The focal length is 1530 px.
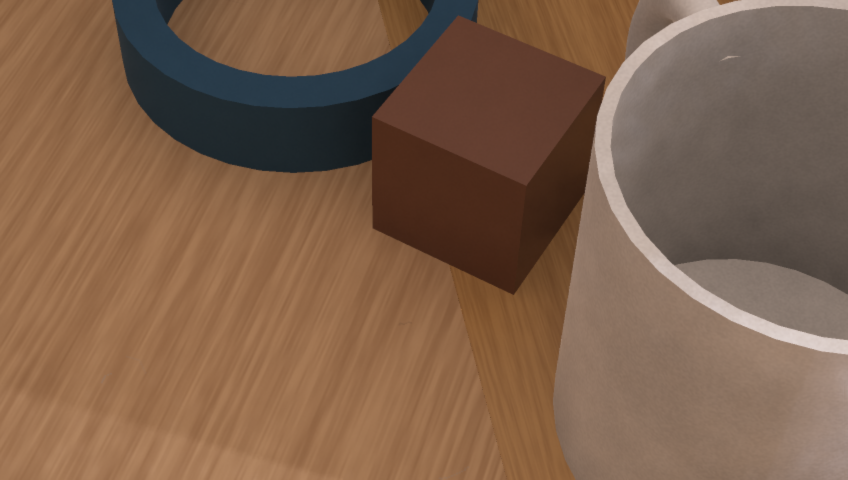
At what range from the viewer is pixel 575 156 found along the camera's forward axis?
369mm

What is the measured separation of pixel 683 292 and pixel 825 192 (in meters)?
0.101

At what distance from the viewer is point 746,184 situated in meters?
0.354

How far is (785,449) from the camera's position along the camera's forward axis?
11.07 inches

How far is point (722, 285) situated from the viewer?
371 millimetres

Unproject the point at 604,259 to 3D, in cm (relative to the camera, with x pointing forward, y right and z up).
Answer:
(28.6, 3.4, -0.4)

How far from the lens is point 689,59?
0.314m

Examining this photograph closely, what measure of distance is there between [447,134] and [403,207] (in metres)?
0.029

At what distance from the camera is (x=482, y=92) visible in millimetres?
359

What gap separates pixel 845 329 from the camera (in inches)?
14.29

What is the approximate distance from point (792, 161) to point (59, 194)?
0.596ft

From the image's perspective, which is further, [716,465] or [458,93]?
[458,93]

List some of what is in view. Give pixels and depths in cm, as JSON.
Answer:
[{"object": "mug", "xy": [734, 222], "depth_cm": 36.5}]

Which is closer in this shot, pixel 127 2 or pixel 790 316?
pixel 790 316

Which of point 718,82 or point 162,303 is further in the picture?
point 162,303

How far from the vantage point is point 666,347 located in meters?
0.278

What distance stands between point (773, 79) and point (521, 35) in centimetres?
11.5

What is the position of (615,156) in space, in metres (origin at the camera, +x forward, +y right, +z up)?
(0.314, 0.039, 0.017)
